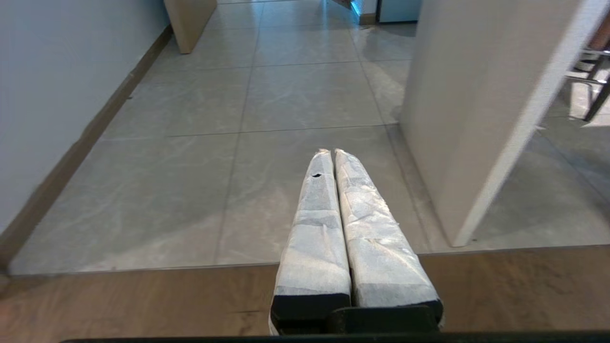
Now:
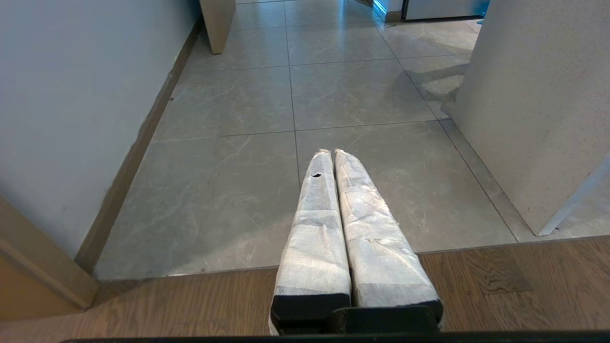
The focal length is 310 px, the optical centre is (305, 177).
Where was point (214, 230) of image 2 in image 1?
[134, 230]
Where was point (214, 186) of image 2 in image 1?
[147, 186]
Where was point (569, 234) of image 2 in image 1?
[486, 245]
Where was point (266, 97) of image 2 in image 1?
[220, 98]
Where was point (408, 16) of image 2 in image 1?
[382, 18]
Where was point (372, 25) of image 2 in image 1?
[345, 27]
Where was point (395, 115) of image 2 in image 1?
[343, 119]
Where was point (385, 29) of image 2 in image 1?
[358, 31]
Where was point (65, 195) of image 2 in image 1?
out of view
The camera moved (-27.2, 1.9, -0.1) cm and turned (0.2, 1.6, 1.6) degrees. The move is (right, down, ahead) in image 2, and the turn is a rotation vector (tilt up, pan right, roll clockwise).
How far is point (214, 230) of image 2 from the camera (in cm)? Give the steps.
In image 1: (134, 230)
Lens distortion: small
Without the rotation = (134, 230) rotated by (-0.2, -1.6, -1.6) degrees = (124, 237)
Shift in x = 124 − 214 = -90 px
Pixels from centre = 124 − 305 = -181 px
Depth = (focal length × move right − pixels from centre × move ahead) ÷ shift = (310 × (-27.2) − (-181) × (-0.1)) ÷ (-90) = (-8432 − 18.1) ÷ (-90) = -8450.1 ÷ (-90) = 93.9 cm
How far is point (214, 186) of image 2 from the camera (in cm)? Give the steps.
In image 1: (147, 186)
Lens distortion: small
Without the rotation = (147, 186) rotated by (-0.2, -1.6, -1.6) degrees = (136, 192)
Shift in x = 136 − 214 = -78 px
Pixels from centre = 136 − 305 = -169 px
Depth = (focal length × move right − pixels from centre × move ahead) ÷ shift = (310 × (-27.2) − (-169) × (-0.1)) ÷ (-78) = (-8432 − 16.9) ÷ (-78) = -8448.9 ÷ (-78) = 108.3 cm
